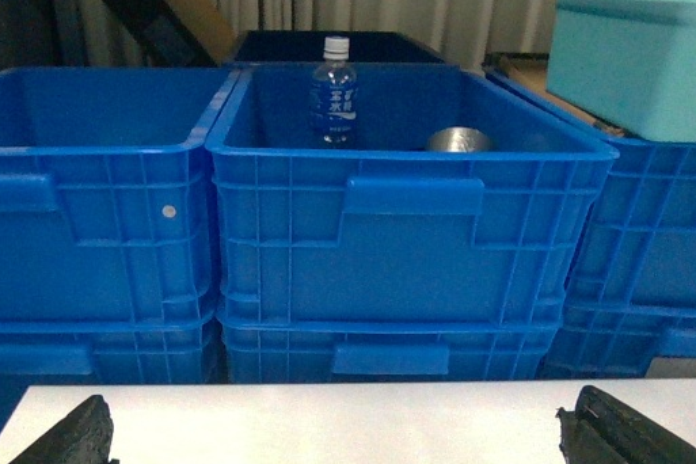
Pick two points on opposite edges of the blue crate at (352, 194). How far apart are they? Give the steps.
True span ≈ 29.3 cm
Endpoints: (218, 193), (594, 196)
Span in the image = √((594 - 218)² + (196 - 193)²) = 376 px
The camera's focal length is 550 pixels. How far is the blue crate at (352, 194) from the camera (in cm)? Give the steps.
Depth = focal length · true span / span in the image = 550 · 29.3 / 376 = 42.9 cm
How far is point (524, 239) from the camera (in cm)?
44.4
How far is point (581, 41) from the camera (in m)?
0.532
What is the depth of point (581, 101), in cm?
53.8
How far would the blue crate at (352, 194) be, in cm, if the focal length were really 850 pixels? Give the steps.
Depth = focal length · true span / span in the image = 850 · 29.3 / 376 = 66.2 cm
